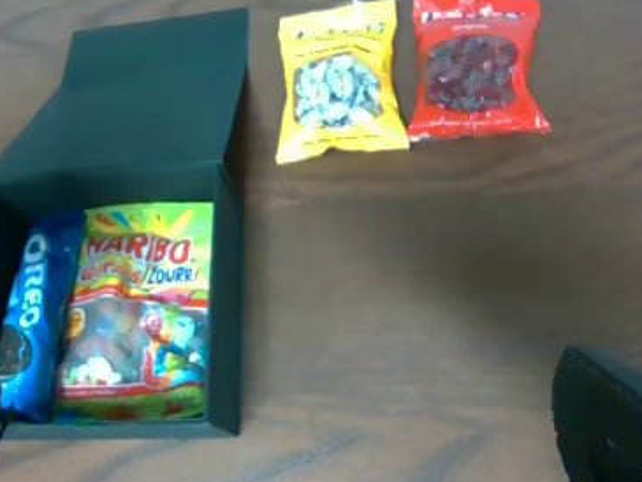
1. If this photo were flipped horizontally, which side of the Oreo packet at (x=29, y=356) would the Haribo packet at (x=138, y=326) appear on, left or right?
Left
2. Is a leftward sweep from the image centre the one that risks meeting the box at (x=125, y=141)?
Yes
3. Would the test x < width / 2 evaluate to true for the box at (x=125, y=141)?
Yes
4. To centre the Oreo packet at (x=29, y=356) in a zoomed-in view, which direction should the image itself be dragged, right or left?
Right
